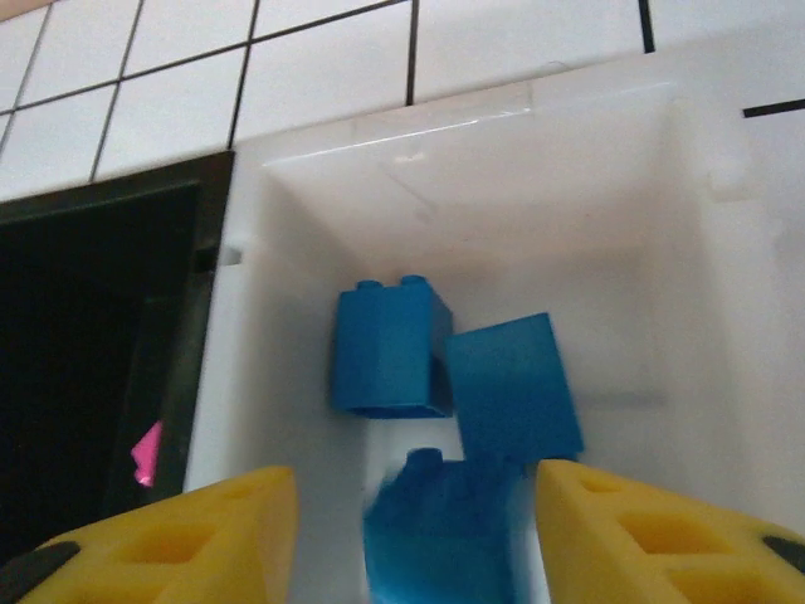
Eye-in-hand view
Planning a pinch grasp: is the blue lego at pixel column 512, row 402 narrower than the 4.5 cm finger gap?
Yes
Give me the depth of the blue lego at pixel column 512, row 402. Report lengths in centimeters.
Approx. 13.6 cm
Please determine how far apart the blue brick at pixel column 440, row 544 and the blue lego at pixel column 512, row 402 are. Report lengths in centimeters.
Approx. 4.1 cm
